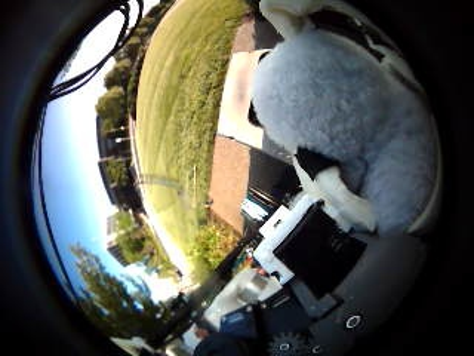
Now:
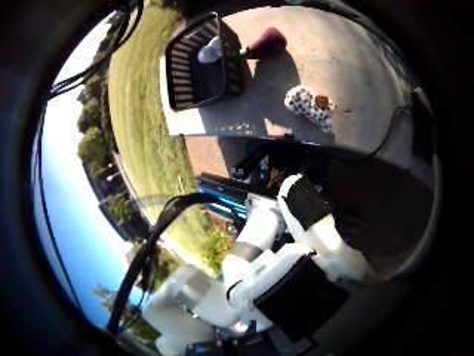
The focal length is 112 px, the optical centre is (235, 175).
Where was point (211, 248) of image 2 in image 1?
[202, 242]
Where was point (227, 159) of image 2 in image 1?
[253, 169]
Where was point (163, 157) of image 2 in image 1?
[184, 142]
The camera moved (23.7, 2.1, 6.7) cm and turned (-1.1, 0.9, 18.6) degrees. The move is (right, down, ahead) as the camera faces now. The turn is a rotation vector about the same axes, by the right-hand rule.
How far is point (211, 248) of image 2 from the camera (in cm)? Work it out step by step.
Match in image 1: (202, 242)
Lens distortion: too large to triangulate
Estimated depth ≈ 172.9 cm
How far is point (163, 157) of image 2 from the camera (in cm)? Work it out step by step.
Match in image 1: (184, 142)
Lens distortion: too large to triangulate
Estimated depth ≈ 205.6 cm
